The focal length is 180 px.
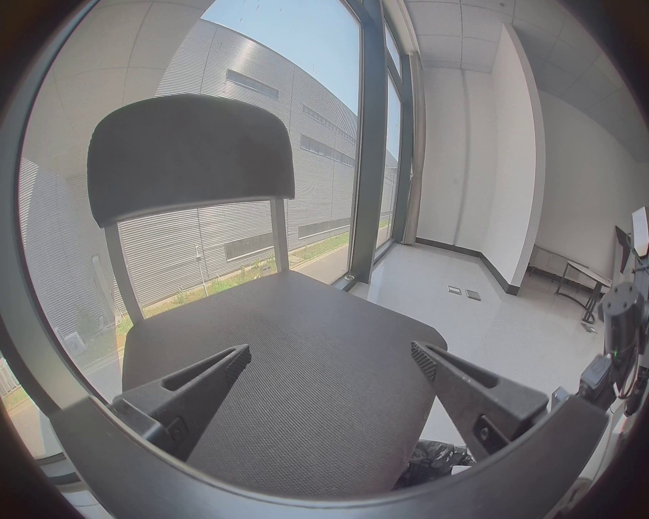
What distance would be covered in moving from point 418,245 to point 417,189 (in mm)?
842

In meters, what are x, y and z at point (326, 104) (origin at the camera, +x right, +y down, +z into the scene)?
(0.011, -0.771, 0.690)

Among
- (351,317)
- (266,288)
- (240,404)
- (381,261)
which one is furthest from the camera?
(381,261)

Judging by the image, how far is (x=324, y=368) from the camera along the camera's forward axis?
0.172 meters

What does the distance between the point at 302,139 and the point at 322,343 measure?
2.475ft

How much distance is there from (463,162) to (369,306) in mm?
2874

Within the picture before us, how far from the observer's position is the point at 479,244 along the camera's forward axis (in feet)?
6.787

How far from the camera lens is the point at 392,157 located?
6.061 feet

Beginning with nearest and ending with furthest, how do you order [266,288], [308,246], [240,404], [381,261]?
[240,404]
[266,288]
[308,246]
[381,261]

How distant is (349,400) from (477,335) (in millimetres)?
1082

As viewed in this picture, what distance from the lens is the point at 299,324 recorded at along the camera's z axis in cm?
24.1

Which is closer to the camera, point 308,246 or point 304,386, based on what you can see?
point 304,386

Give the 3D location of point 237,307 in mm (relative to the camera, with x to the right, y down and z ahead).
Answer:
(-142, 78, 264)

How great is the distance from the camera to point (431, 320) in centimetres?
89.8

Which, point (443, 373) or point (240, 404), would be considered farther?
point (240, 404)

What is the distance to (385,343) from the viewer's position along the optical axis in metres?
0.207

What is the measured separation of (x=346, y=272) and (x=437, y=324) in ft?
2.327

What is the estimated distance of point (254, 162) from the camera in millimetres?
295

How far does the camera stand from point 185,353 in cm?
16.4

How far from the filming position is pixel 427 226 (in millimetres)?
2425

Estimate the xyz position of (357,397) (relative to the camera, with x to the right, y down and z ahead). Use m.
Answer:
(0.033, 0.133, 0.140)

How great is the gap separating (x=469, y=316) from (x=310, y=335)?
1209 millimetres

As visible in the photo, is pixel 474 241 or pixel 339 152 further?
pixel 474 241
